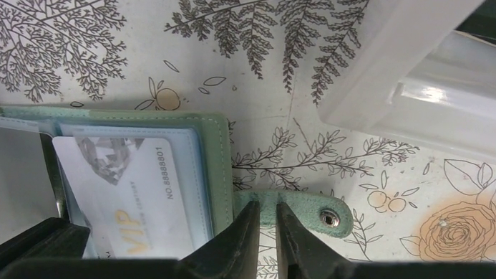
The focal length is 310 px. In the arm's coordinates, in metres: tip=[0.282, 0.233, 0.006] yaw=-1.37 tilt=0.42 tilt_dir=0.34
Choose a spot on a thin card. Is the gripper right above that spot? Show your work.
Thin card: pixel (119, 169)
Spot straight below the gripper: (267, 207)
Gap right in the image ≈ -0.063 m
Gap up in the image ≈ 0.024 m
Image right, in the arm's axes = (cos(yaw), sin(yaw)) = (cos(-1.37), sin(-1.37)) = (0.199, -0.980)
Image up, in the arm's axes = (-sin(yaw), cos(yaw)) = (0.980, 0.199)
Move = gap right × image right + gap up × image up = -0.063 × (0.199, -0.980) + 0.024 × (0.980, 0.199) = (0.011, 0.067) m
Goal = tip + move = (0.282, 0.233) + (0.011, 0.067) = (0.293, 0.300) m
Length of the move = √(0.011² + 0.067²) = 0.068 m
Lined up (within 0.02 m)? 0.068 ≥ 0.02, so no
